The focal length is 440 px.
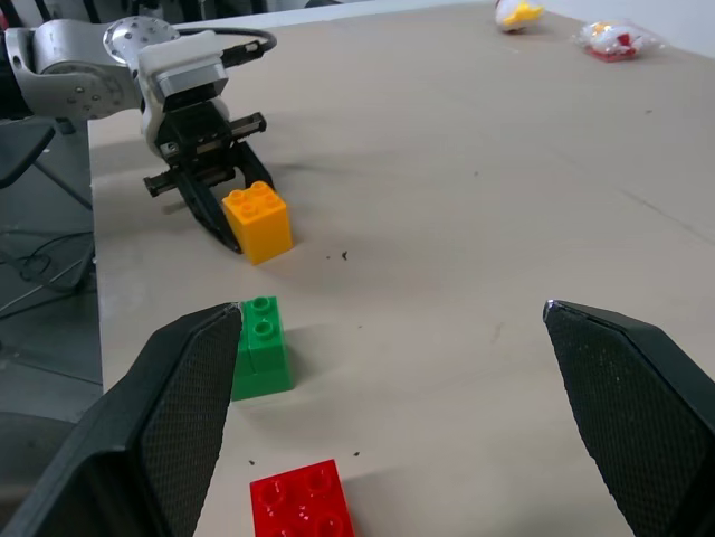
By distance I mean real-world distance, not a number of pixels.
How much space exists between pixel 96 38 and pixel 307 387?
285mm

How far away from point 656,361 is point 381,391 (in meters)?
0.153

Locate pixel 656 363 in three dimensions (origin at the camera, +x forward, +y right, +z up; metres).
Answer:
(0.067, 0.046, -0.015)

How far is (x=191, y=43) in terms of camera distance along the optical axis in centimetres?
24.8

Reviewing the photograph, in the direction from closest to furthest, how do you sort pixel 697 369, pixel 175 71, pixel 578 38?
pixel 697 369
pixel 175 71
pixel 578 38

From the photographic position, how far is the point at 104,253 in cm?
29.3

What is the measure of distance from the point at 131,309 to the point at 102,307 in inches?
0.76

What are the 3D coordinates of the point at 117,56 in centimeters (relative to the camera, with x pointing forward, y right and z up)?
(30.6, -16.4, 14.7)

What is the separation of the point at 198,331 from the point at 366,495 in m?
0.131

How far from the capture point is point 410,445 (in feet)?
0.622

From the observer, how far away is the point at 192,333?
0.246 ft

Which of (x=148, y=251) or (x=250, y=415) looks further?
(x=148, y=251)

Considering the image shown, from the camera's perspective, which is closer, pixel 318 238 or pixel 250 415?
pixel 250 415

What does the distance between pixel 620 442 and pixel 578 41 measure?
0.724 m

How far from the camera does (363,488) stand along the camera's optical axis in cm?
17.7

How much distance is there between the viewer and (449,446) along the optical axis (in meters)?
0.189

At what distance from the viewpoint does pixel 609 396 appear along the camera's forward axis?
0.254ft

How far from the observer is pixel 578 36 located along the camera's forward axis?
0.627 metres

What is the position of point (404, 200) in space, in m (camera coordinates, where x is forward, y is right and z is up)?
(0.332, 0.038, 0.050)

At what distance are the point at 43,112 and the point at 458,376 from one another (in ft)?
1.075

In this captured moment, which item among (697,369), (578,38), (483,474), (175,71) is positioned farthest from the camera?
(578,38)

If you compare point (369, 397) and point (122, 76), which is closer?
point (369, 397)

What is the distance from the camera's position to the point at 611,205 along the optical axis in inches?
12.81
